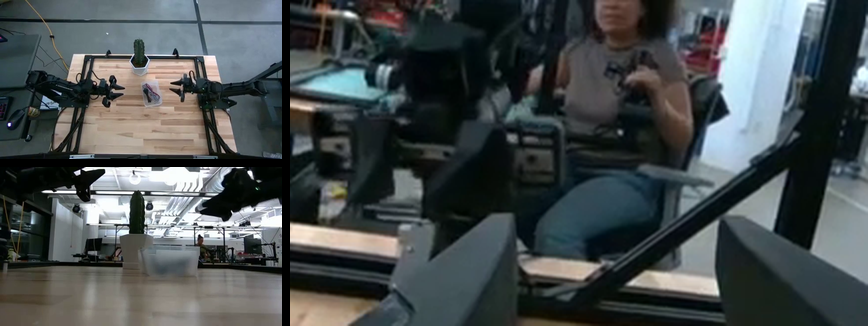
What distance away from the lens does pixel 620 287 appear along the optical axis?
2.459ft

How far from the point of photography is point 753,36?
436.1cm

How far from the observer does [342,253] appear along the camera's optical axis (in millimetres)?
717

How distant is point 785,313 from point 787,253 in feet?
0.04

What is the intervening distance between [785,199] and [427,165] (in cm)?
40.1

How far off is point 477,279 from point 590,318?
0.63 meters

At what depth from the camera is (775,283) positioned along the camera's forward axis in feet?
0.27

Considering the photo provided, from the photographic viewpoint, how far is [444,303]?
0.07 meters

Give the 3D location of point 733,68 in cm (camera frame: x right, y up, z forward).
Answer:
(107.6, 65.7, 445.5)

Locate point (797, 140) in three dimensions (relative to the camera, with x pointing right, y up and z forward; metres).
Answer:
(0.231, 0.024, 0.680)

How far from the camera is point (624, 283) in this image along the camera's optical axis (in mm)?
694

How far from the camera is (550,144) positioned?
49.4 centimetres

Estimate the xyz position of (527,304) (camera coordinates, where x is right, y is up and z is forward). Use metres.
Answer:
(-0.054, -0.148, 0.681)

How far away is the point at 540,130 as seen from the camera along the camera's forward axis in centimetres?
48.6

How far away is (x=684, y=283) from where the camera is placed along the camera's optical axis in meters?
0.84
